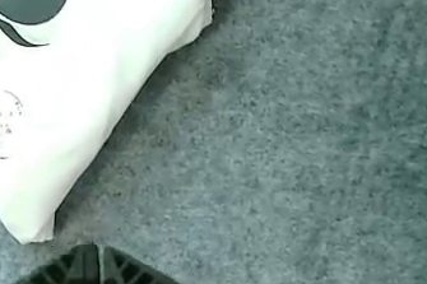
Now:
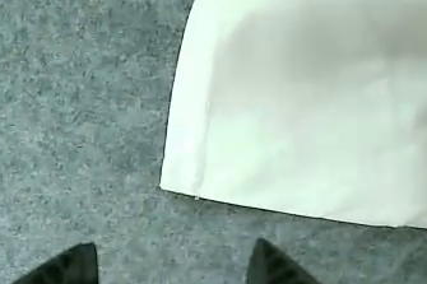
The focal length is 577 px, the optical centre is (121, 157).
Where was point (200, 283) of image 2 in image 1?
[284, 205]
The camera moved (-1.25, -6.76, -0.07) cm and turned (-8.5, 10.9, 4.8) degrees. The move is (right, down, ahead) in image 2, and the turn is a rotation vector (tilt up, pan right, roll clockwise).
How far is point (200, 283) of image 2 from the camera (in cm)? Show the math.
In image 1: (284, 205)
Lens distortion: small
Without the rotation = (284, 205) rotated by (8.5, -10.9, -4.8) degrees = (170, 110)
Disparity in y = 110 − 283 = -173 px
Pixels from centre = 110 − 157 = -47 px
Depth = (focal length × move down − pixels from centre × move ahead) / disparity = (577 × (-6.76) − (-47) × (-0.07)) / (-173) = (-3900.52 − 3.29) / (-173) = -3903.81 / (-173) = 22.6 cm
